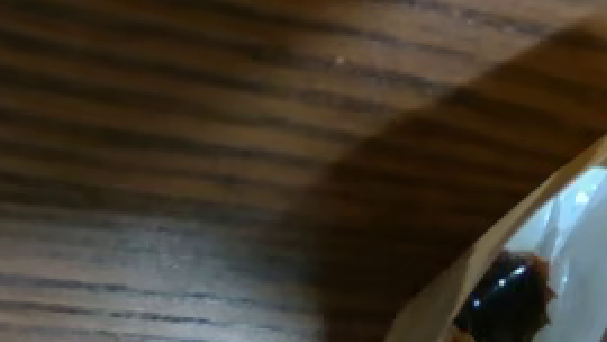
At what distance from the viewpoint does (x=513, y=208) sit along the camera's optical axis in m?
0.08

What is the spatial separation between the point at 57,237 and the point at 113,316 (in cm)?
1.3

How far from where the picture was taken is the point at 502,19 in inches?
2.86

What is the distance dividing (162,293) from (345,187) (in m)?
0.03

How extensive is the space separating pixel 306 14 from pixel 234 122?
1.4 cm

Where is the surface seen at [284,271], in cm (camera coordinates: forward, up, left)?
(8.8, -1.2, 0.2)

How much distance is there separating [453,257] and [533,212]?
0.01 meters

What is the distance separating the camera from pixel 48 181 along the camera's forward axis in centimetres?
8.1

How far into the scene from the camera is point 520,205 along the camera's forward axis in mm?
82

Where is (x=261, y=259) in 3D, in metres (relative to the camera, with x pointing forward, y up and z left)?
(0.087, -0.011, 0.005)

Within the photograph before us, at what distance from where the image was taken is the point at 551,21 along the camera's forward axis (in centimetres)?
7.3

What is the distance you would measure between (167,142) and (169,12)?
0.046 ft

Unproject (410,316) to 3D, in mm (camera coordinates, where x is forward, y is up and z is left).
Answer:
(89, -18, -13)

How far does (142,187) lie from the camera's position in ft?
0.27

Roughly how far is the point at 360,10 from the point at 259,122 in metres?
0.02

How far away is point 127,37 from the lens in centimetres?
7.4

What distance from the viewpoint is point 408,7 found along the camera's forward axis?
0.07 m

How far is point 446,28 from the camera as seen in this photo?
7.3 cm
